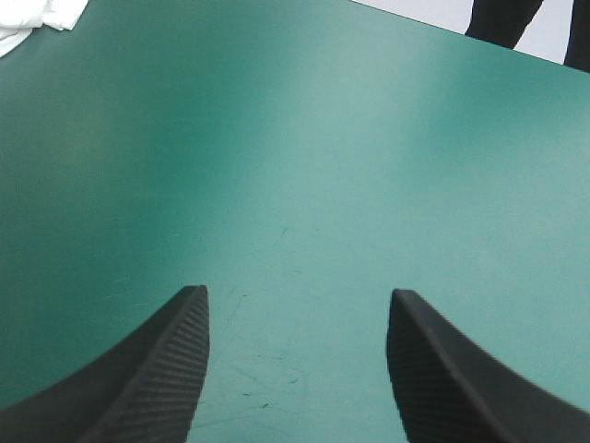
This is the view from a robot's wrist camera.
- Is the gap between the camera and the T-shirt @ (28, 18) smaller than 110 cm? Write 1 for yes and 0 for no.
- 1
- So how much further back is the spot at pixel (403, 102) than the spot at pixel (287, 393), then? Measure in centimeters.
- That's about 17.8 cm.
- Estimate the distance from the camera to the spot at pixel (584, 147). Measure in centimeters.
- 59.3 cm or so.
